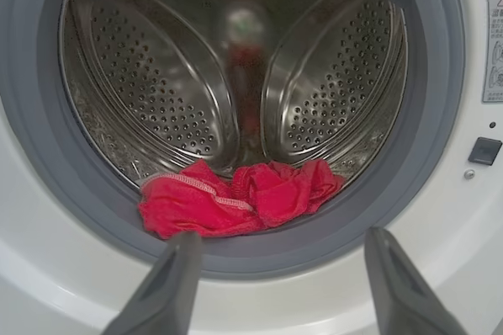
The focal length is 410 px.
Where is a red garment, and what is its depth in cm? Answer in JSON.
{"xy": [276, 193], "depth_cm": 40.7}
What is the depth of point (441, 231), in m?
0.363
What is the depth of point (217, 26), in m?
0.603
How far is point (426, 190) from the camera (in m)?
0.344
